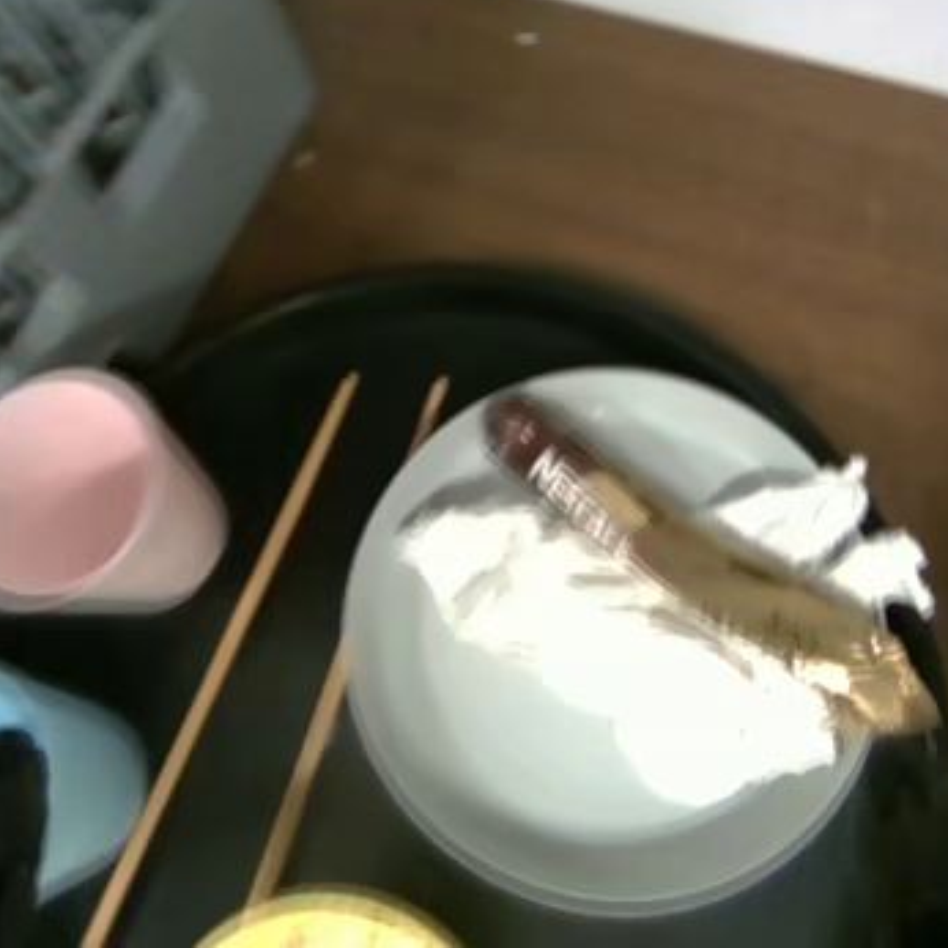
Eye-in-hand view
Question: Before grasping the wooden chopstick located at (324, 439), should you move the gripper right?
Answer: no

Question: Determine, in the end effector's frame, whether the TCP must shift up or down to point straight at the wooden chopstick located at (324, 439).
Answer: For pointing at the wooden chopstick located at (324, 439), the required vertical shift in the gripper frame is down.

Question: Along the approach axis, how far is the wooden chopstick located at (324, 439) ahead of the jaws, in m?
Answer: 0.266 m ahead.

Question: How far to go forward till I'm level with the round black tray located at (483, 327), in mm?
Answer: The round black tray located at (483, 327) is 291 mm ahead.

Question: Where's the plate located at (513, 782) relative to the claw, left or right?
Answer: The plate located at (513, 782)? right.

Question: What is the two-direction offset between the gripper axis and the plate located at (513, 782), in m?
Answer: The in-plane displacement from the gripper axis to the plate located at (513, 782) amounts to 0.023 m right and 0.167 m down.

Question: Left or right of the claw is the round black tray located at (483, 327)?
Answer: That's right.

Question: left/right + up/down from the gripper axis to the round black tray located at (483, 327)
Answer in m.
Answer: The sideways and vertical offset from the gripper's axis to the round black tray located at (483, 327) is 0.013 m right and 0.036 m down.

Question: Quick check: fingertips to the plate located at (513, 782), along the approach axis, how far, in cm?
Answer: About 16.8 cm, forward only.

